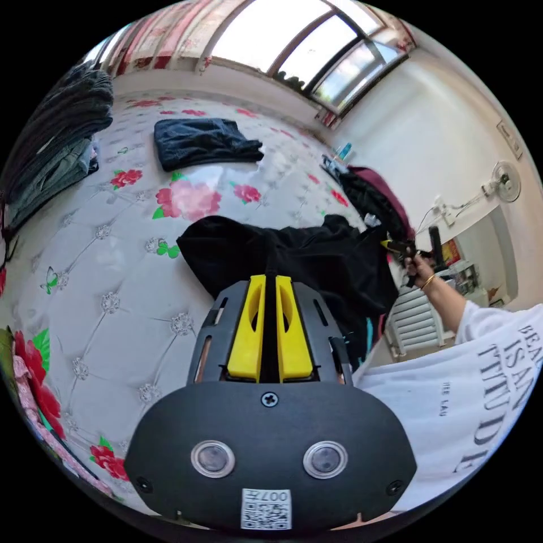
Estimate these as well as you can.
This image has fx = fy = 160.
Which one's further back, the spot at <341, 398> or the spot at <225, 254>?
the spot at <225, 254>

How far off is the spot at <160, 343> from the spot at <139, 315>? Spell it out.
five centimetres

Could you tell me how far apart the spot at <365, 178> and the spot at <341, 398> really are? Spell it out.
one hundred twenty-one centimetres

